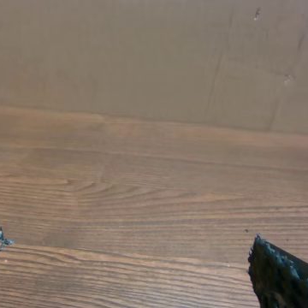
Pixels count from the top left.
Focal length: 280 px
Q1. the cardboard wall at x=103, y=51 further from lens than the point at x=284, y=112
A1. no

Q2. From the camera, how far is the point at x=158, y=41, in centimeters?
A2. about 55.4 centimeters

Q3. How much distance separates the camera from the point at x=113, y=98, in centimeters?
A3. about 60.5 centimeters

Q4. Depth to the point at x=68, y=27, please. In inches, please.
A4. about 20.8 inches

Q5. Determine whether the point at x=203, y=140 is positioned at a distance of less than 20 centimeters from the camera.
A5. no

